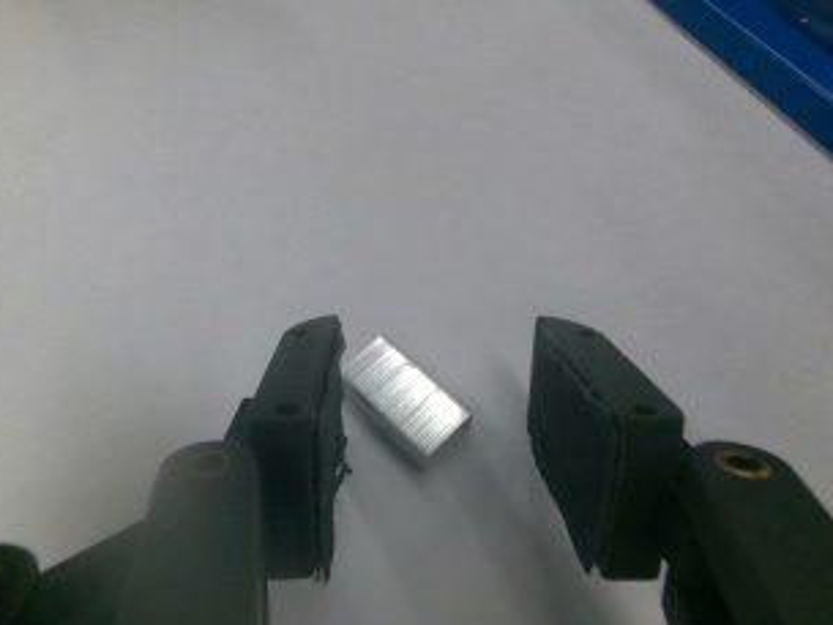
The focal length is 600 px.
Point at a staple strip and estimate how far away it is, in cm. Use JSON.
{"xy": [405, 397], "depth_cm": 11.4}
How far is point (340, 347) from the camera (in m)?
0.090
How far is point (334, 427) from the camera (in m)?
0.083
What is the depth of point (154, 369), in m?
0.126
